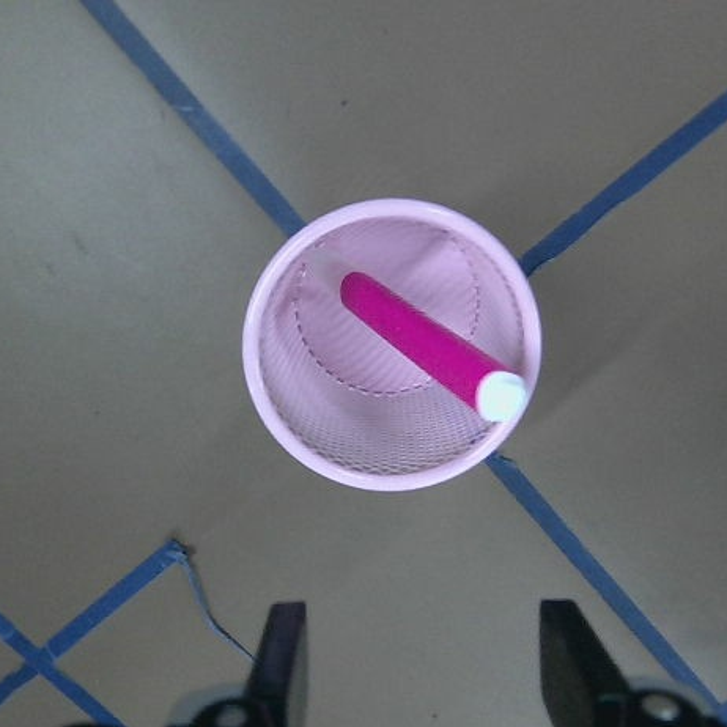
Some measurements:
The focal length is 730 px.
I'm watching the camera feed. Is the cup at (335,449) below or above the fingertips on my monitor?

above

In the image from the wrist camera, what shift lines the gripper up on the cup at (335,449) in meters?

0.023 m left, 0.024 m up

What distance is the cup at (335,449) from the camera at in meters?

0.246 m

